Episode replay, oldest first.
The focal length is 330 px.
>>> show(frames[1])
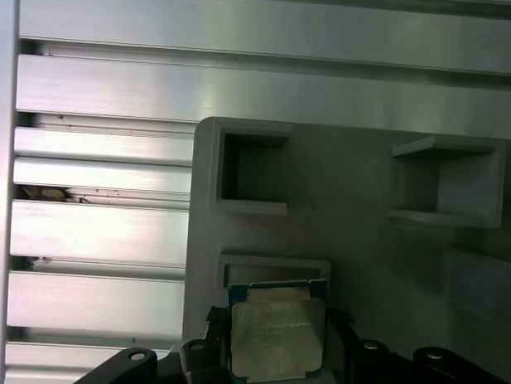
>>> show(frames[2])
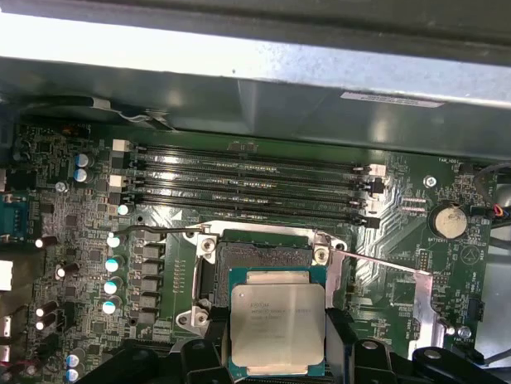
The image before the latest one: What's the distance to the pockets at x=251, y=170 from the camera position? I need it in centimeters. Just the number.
17.5
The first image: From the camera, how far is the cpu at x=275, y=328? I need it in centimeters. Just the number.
14.0
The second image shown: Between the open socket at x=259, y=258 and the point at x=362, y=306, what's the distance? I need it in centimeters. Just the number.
7.5
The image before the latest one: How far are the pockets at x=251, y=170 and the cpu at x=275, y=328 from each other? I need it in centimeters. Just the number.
7.9
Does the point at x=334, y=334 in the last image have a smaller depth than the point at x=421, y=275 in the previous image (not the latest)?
Yes.
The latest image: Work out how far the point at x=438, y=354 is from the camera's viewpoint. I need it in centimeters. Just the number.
10.1
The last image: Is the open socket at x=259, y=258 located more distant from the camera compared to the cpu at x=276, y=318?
Yes.
